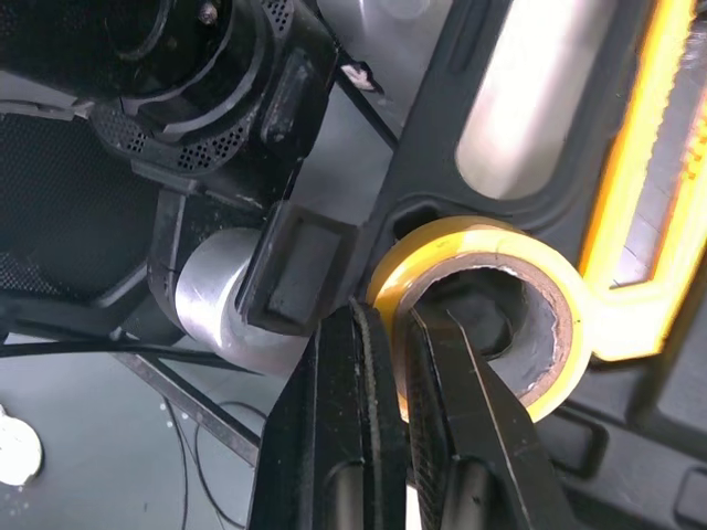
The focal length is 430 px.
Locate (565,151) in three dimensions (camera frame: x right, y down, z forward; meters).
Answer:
(0.062, -0.033, 0.124)

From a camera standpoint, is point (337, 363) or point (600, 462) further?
point (600, 462)

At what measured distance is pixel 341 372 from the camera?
69mm

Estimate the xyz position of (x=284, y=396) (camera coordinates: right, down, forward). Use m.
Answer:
(-0.010, 0.021, 0.069)

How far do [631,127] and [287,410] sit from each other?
0.124 meters

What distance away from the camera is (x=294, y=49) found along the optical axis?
26.0 centimetres

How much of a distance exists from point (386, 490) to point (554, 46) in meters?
0.133

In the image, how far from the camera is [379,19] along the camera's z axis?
315mm

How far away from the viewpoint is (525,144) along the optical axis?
129 mm

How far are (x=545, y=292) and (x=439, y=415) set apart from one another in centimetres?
4.6

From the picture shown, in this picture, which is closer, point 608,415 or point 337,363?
point 337,363

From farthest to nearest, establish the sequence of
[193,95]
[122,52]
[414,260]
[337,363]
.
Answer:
1. [193,95]
2. [122,52]
3. [414,260]
4. [337,363]

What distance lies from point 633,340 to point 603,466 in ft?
0.111

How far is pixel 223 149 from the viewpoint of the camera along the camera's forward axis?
0.247 meters

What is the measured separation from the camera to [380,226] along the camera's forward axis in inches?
4.64

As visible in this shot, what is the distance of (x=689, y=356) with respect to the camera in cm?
11.1

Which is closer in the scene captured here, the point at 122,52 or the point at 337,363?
the point at 337,363

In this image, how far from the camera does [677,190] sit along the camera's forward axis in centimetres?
11.9

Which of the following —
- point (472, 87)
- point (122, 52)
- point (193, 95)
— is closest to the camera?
point (472, 87)

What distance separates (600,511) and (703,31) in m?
0.135

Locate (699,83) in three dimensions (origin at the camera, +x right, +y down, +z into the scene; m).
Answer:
(0.098, -0.051, 0.120)

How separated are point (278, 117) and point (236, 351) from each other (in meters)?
0.142

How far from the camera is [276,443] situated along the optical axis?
0.204 ft
